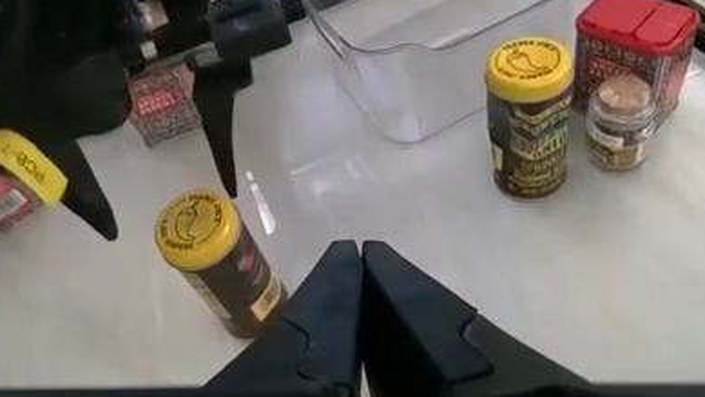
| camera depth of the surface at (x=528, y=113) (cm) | 36 |
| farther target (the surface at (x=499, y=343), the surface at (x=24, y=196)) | surface at (x=24, y=196) |
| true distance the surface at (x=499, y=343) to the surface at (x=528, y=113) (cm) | 31 |
